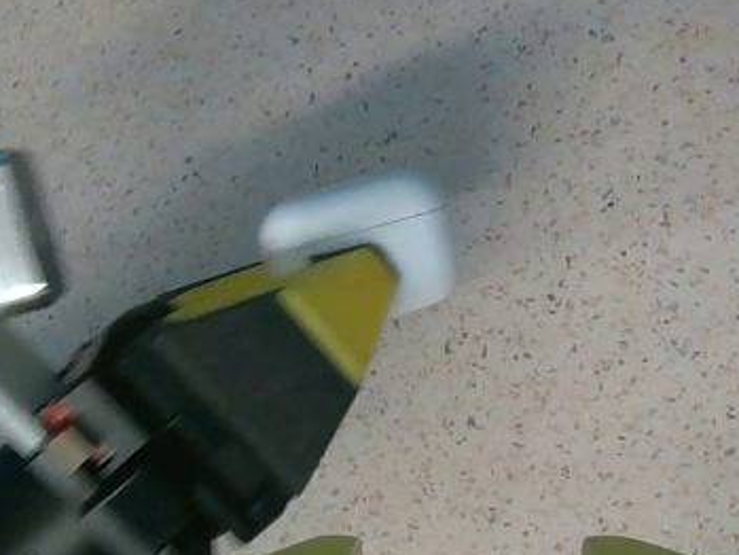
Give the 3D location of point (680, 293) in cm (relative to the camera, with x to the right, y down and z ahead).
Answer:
(11.7, 0.6, 30.1)

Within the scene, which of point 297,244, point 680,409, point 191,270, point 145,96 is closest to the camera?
point 297,244

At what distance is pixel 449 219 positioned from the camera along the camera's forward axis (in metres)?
0.348

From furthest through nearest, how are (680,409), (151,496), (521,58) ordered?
(521,58) → (680,409) → (151,496)

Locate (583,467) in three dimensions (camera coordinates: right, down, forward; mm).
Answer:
(81, 72, 308)

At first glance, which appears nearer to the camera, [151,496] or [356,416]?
[151,496]

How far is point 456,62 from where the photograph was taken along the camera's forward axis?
35.7 centimetres

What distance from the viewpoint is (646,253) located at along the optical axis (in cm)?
30.9

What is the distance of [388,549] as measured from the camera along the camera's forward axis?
0.339m

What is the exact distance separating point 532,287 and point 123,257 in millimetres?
211

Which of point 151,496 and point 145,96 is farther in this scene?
point 145,96

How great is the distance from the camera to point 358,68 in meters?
0.380

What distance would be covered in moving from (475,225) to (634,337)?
0.080 m

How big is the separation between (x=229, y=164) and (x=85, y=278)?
0.323 feet

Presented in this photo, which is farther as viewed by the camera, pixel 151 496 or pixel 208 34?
pixel 208 34

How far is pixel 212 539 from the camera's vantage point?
22.8cm

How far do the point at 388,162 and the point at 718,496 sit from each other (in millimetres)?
191

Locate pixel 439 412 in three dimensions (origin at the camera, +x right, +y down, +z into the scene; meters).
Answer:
(0.029, 0.055, 0.338)

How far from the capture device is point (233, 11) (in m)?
0.417

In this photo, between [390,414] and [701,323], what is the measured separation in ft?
0.430

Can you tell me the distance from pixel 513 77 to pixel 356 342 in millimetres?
162

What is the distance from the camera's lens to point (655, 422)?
0.298 metres

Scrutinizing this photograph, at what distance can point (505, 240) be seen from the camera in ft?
1.102
